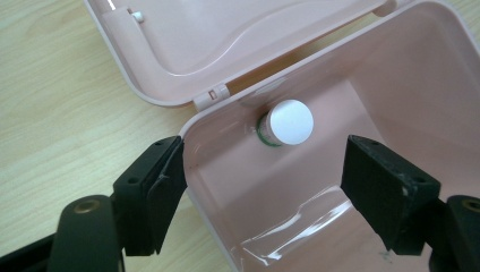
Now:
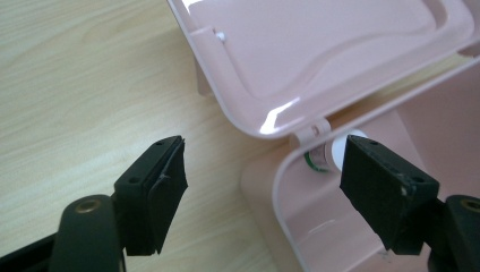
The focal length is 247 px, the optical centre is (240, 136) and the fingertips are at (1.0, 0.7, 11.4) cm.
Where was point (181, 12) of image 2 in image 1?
out of view
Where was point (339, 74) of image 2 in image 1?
[255, 42]
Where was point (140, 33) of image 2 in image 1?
[86, 23]
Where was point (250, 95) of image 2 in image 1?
[167, 70]
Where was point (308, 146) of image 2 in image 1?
[207, 110]
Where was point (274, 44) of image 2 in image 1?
[194, 19]
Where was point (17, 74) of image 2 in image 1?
out of view
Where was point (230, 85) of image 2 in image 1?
[145, 61]
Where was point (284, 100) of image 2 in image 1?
[202, 71]
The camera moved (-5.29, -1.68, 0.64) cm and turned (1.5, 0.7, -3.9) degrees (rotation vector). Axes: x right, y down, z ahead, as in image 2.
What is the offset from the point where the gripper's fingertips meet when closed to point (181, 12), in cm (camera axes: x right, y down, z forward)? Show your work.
Match in image 1: out of view, so can't triangulate
Depth by eye ≈ 15.6 cm
Right of the camera = (x - centre x) * depth / focal length = (181 - 240) * 15.6 / 247 = -3.7 cm
Down from the camera = (y - centre y) * depth / focal length = (12 - 136) * 15.6 / 247 = -7.8 cm
Offset = (right, down, depth) - fingertips = (-3.7, -7.8, 15.6) - (1.0, 0.7, 11.4) = (-4.7, -8.5, 4.2) cm
Is that point where the fingertips would close? no
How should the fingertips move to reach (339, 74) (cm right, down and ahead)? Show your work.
Match in image 1: (255, 42)
Lens distortion: small
Without the rotation = (255, 42) rotated by (-1.5, -0.7, 3.9) degrees = (258, 51)
Shift in x = 258 - 339 = -81 px
Pixels from centre = 258 - 240 = 18 px
Depth = (focal length * move right - pixels from centre * move ahead) / shift = (247 * (-5.29) - 18 * 0.64) / (-81) = (-1306.63 - 11.52) / (-81) = -1318.15 / (-81) = 16.3 cm
Right of the camera = (x - centre x) * depth / focal length = (339 - 240) * 16.3 / 247 = 6.5 cm
Down from the camera = (y - centre y) * depth / focal length = (74 - 136) * 16.3 / 247 = -4.1 cm
Offset = (right, down, depth) - fingertips = (6.5, -4.1, 16.3) - (1.0, 0.7, 11.4) = (5.5, -4.8, 4.9) cm
Is that point where the fingertips would close? no
